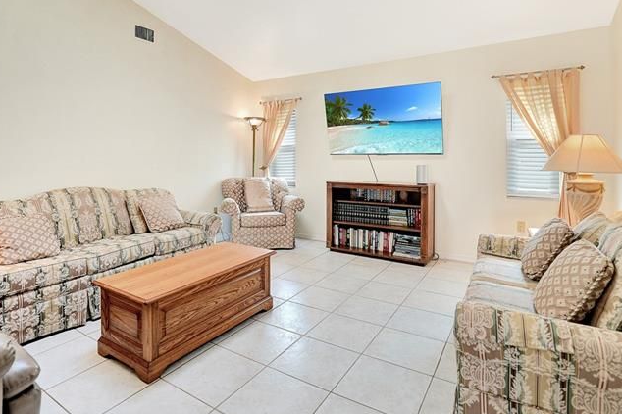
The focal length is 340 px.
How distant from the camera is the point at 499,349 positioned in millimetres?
1458

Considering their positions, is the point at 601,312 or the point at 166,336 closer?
the point at 601,312

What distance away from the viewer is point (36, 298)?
2308 mm

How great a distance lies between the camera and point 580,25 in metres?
3.30

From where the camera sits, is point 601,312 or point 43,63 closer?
point 601,312

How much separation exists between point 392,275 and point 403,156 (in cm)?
151

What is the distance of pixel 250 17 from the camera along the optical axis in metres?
3.63

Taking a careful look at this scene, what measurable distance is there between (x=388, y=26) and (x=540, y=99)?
1706 mm

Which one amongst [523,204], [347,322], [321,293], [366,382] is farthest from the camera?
[523,204]

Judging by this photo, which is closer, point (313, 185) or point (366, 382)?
point (366, 382)

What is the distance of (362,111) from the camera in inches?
177

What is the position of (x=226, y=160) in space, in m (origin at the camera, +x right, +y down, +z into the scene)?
(-1.33, -0.74, 5.03)

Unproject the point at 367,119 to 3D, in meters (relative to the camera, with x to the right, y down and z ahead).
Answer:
(0.72, -1.20, 4.47)

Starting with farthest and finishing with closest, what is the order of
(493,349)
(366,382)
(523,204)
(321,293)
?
(523,204), (321,293), (366,382), (493,349)

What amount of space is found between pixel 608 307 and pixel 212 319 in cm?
205

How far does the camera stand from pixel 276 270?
3.82 metres

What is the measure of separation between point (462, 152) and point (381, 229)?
4.33 feet

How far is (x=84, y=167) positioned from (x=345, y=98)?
3.27 m

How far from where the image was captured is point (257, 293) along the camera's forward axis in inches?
108

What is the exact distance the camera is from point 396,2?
3.17 m

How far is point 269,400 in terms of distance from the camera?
186cm

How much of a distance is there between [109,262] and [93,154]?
4.38ft

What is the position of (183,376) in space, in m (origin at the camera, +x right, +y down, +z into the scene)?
(-0.73, 0.93, 2.01)
